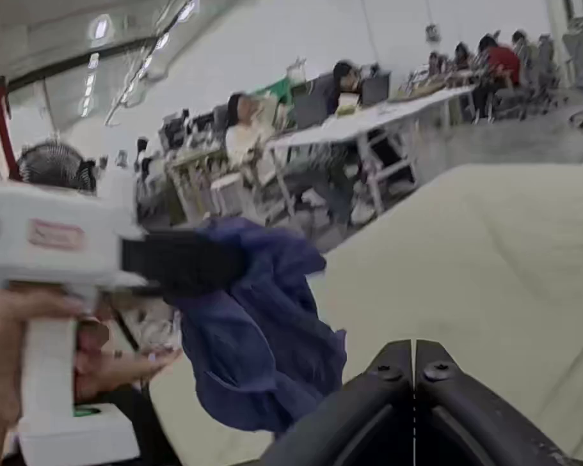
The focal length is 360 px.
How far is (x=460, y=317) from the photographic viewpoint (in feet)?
2.240

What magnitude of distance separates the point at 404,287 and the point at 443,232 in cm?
29.6

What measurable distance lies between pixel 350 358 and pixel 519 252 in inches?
19.59

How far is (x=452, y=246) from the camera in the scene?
0.954 metres

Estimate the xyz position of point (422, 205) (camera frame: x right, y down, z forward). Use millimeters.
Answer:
(495, -102, 1318)

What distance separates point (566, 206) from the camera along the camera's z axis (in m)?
0.878

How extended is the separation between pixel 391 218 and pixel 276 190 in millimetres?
1645

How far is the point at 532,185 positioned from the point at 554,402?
0.962m

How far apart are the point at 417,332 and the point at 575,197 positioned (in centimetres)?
73.4

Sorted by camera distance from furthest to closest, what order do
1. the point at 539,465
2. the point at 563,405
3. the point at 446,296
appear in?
the point at 446,296
the point at 563,405
the point at 539,465

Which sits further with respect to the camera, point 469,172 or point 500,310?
point 469,172

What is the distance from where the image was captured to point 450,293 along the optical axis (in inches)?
30.24

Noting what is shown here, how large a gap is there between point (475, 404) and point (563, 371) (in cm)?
55.9

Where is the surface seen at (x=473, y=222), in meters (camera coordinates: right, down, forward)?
(0.564, -0.027, 1.035)

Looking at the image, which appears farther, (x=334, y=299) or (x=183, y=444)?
(x=334, y=299)

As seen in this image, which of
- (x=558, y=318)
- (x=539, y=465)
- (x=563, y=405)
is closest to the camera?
(x=539, y=465)

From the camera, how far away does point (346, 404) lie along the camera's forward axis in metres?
0.083

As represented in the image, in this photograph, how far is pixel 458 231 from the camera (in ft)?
3.350

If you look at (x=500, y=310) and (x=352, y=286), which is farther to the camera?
(x=352, y=286)

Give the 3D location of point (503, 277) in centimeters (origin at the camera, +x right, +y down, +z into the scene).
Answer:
(47.3, 11.5, 72.7)

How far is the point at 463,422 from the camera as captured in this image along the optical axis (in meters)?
0.070

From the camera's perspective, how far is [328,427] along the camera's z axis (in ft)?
0.249

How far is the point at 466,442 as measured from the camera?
0.067 meters
